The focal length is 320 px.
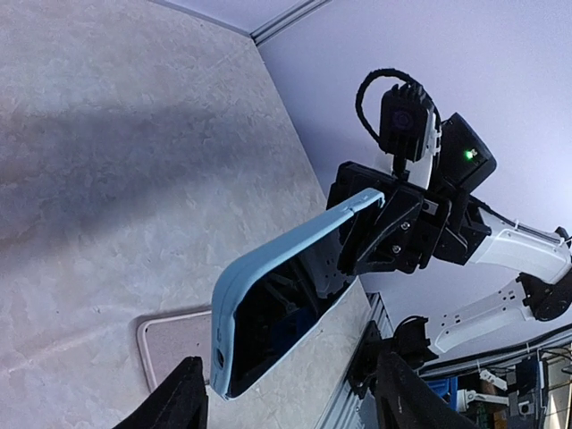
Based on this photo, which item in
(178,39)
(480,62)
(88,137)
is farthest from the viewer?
(480,62)

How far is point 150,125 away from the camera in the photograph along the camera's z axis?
336mm

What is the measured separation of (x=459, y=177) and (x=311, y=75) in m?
0.553

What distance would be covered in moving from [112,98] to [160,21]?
209mm

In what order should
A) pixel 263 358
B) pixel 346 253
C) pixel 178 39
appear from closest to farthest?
pixel 263 358 → pixel 346 253 → pixel 178 39

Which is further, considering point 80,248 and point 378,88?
point 378,88

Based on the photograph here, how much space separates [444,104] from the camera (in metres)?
0.603

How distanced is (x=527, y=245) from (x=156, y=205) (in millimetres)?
432

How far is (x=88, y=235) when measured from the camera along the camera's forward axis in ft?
0.771

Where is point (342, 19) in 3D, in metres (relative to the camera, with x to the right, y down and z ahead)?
(0.134, -0.470, 0.651)

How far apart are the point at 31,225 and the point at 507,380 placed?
3.404 feet

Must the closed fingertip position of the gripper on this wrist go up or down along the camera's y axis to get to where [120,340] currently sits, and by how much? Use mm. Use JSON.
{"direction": "down", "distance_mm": 54}

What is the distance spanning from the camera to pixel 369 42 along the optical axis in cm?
64.0

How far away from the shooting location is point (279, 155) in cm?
58.5

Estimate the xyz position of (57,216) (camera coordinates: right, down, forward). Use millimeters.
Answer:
(-190, 1, 214)

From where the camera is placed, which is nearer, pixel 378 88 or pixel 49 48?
pixel 49 48

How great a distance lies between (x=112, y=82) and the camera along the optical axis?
0.989 ft

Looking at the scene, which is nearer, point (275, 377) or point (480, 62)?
point (275, 377)

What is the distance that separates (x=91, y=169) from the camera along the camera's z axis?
255 millimetres

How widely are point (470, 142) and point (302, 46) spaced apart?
0.585m

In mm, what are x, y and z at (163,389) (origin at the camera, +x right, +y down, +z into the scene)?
(-33, 46, 71)

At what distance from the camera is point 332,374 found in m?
0.478

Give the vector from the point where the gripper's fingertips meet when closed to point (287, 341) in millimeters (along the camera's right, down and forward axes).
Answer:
(-1, 13, 56)

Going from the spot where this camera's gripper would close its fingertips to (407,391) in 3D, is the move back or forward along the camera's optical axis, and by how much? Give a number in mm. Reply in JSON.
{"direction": "back", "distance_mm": 26}

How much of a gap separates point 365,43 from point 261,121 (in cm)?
32.8

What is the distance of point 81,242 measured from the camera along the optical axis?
0.227 meters

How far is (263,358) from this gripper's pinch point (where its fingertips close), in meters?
0.045
